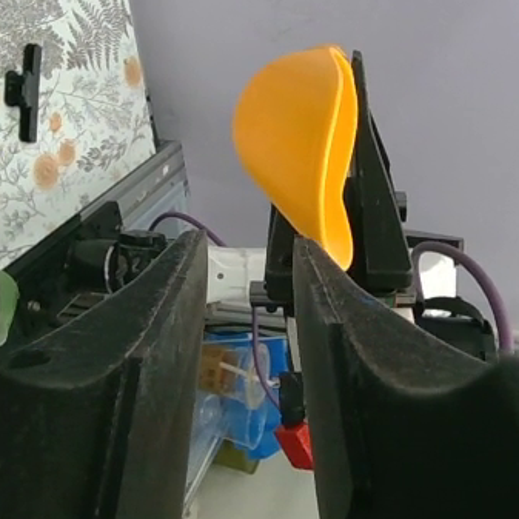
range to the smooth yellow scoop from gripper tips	7.3 cm.
